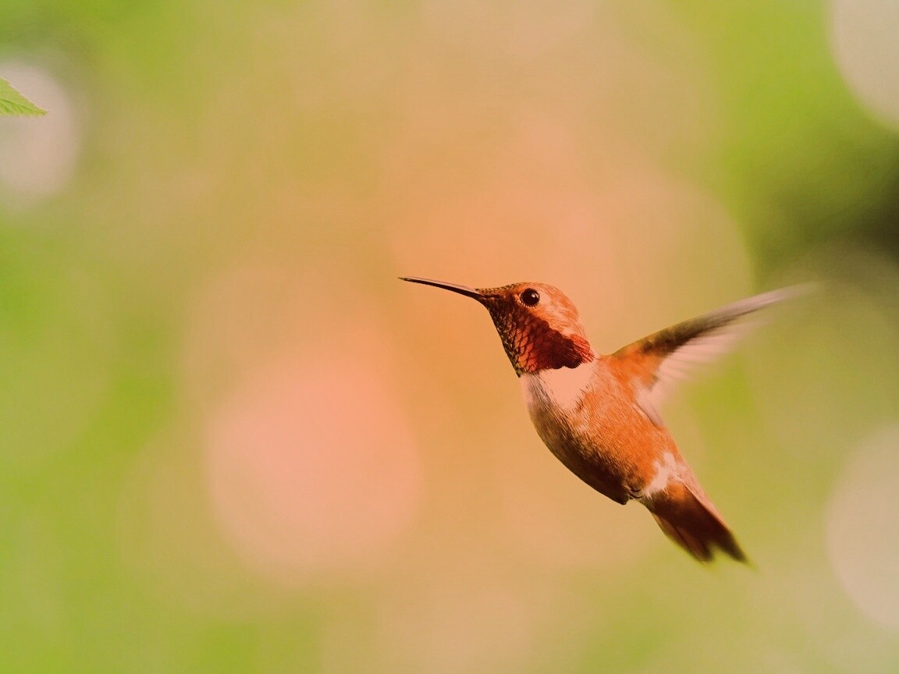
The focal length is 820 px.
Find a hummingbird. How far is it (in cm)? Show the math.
Pixel: (616, 401)
Edges: (416, 277), (745, 560)
Apparent size = √((745 - 416)² + (560 - 277)²) = 434 px
True size ≈ 8.1 cm
Distance from the camera = focal length · true size / apparent size = 820 · 8.1 / 434 = 15.3 cm
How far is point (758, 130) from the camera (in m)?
0.177
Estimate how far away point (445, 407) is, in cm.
17.5
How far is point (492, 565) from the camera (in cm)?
17.1
